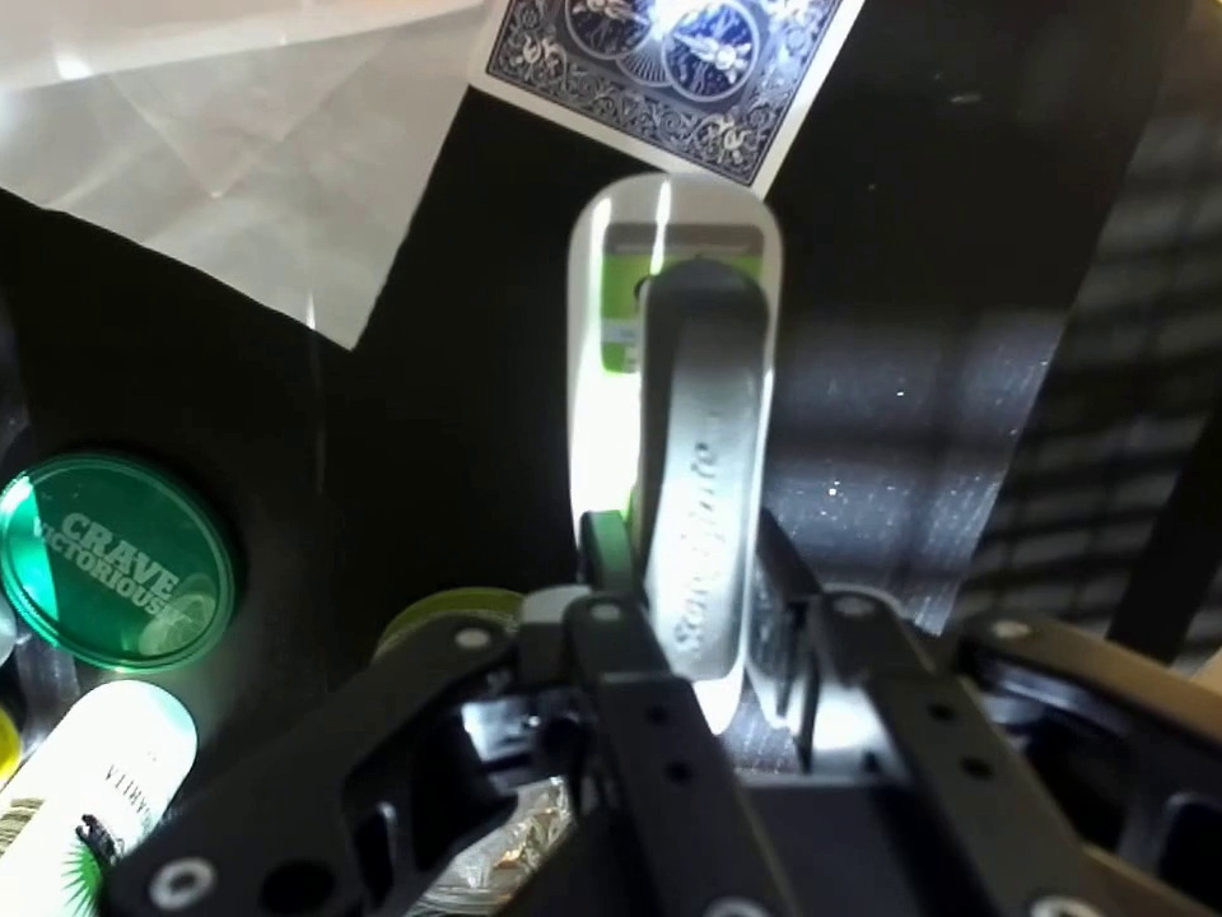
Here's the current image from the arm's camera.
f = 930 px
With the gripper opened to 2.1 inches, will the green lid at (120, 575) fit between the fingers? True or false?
false

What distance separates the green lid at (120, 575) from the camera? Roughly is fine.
Depth: 13 inches.

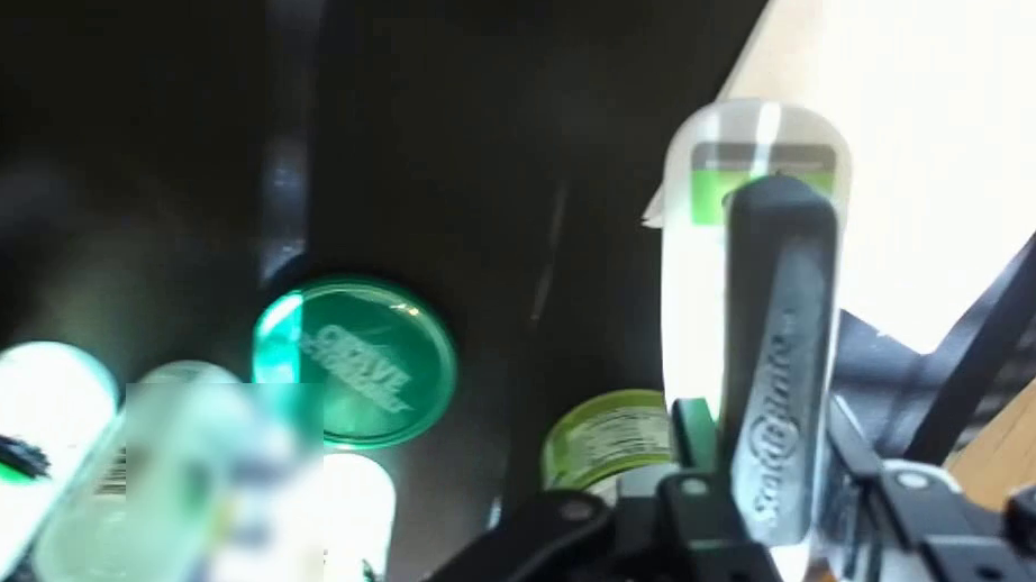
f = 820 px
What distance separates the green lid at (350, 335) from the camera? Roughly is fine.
Depth: 14 inches.

